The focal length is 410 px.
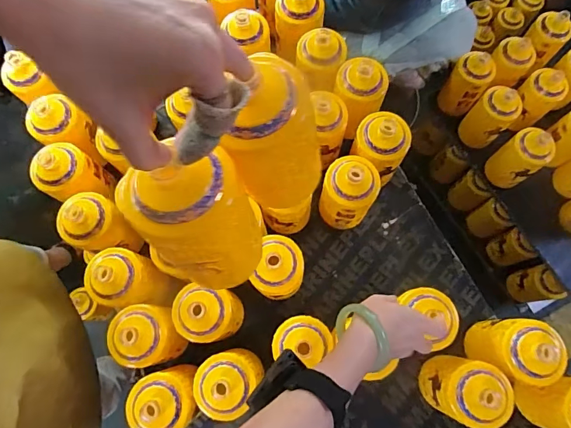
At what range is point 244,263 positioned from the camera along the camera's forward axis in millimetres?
377

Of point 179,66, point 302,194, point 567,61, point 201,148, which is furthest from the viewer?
point 567,61

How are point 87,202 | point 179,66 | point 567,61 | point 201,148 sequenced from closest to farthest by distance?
1. point 179,66
2. point 201,148
3. point 87,202
4. point 567,61

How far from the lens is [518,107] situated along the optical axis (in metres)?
0.909

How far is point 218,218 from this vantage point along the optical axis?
0.986 feet

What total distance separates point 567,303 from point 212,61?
4.798ft

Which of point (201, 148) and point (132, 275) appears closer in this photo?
point (201, 148)

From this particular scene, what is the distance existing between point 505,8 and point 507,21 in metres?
0.061

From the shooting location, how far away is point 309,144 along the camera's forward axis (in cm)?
34.5

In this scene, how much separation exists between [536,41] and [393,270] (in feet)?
2.352

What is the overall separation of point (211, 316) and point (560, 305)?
3.992 ft

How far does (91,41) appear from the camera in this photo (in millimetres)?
191

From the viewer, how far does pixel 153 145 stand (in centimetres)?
24.8

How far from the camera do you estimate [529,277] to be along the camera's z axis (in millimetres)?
1057

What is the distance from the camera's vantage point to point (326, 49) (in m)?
0.701

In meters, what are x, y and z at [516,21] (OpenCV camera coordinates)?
(0.766, -0.640, 1.359)

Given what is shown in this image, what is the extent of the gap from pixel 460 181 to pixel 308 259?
58.6cm

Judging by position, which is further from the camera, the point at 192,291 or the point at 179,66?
the point at 192,291

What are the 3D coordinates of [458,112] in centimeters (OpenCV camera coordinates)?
(44.6, -26.1, 105.5)

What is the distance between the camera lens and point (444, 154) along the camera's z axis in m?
1.162

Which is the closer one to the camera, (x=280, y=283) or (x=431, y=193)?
(x=280, y=283)

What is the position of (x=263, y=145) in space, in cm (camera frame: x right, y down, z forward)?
(-1.7, -5.2, 31.1)

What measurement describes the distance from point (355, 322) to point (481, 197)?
0.824 metres
